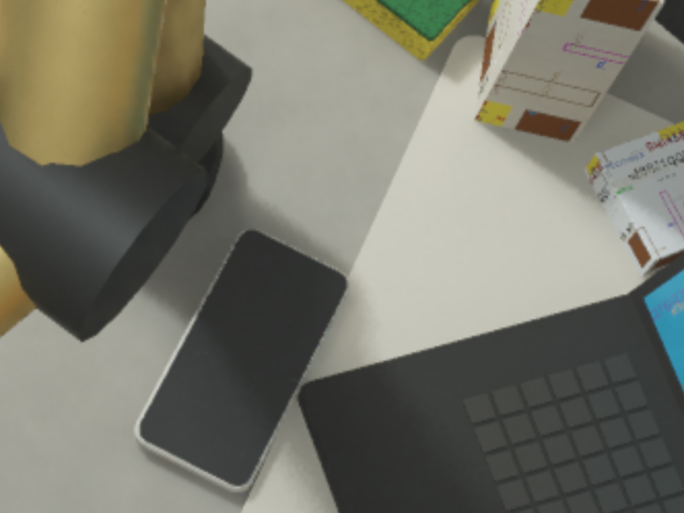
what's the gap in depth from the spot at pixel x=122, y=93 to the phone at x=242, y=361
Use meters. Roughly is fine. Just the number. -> 0.5
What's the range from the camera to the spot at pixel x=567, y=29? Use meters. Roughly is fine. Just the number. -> 1.3
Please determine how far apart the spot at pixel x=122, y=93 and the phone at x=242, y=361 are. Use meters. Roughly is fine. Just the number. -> 0.5
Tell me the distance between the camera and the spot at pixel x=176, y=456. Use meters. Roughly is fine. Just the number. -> 1.3
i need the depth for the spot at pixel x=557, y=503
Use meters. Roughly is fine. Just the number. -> 1.3
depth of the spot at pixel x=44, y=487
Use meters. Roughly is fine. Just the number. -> 1.2
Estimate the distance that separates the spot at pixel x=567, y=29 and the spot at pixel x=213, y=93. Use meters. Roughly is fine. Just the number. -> 0.2
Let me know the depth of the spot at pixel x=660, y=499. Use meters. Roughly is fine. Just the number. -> 1.3
